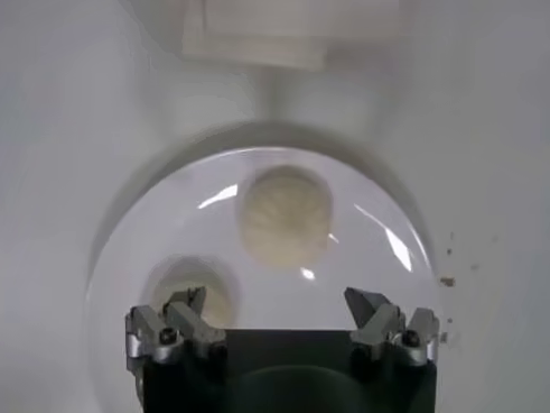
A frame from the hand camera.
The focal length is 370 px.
I need to know: is the spot at <520, 112> over 20 cm from the camera?
Yes
Can you tell how far the plate at <379, 258> is from the camera (centimeters)? Leave out the unit.
34.0
How far off is the spot at <453, 342> from whoever took this picture (centimeters)? Leave out the unit.
36.8
Work out how far the spot at <476, 46> is from the camera's viewpoint. [centimeters] Leave out the unit.
35.4
Tell me whether the spot at <57, 191> is closer to the camera than the spot at <521, 292>.
Yes
How far does the spot at <315, 319> lie from the point of view of this shot (centimeters)? Leave out the unit.
34.5
